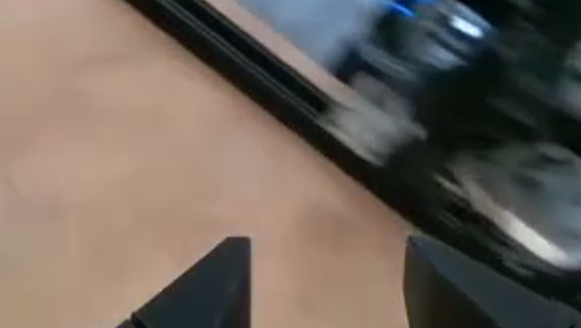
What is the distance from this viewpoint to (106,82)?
0.454 meters

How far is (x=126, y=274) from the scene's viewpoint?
331mm

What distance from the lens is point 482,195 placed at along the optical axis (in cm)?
62.8

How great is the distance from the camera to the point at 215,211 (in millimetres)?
415

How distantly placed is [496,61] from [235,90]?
0.697 ft

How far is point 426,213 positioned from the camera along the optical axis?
0.554 metres

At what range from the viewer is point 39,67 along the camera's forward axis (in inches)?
16.58

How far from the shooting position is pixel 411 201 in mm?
556

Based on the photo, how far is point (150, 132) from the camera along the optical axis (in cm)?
43.8

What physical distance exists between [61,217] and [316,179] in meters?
0.237

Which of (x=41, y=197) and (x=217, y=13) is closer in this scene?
(x=41, y=197)

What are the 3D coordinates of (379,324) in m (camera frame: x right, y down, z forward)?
(0.056, 0.102, 0.424)

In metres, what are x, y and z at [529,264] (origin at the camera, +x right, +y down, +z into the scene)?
(0.201, 0.084, 0.564)

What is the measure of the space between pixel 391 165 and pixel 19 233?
1.107 feet

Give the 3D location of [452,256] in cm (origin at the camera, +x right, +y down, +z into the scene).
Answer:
(2.4, 1.4, 9.8)

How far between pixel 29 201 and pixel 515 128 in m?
0.380

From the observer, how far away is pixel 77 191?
35.5 cm

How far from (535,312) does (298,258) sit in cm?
35.4

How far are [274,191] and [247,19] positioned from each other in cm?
27.3

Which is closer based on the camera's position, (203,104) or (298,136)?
(203,104)

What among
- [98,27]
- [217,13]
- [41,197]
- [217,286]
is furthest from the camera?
[217,13]

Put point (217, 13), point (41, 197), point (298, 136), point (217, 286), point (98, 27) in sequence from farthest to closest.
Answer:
point (217, 13) > point (298, 136) > point (98, 27) > point (41, 197) > point (217, 286)
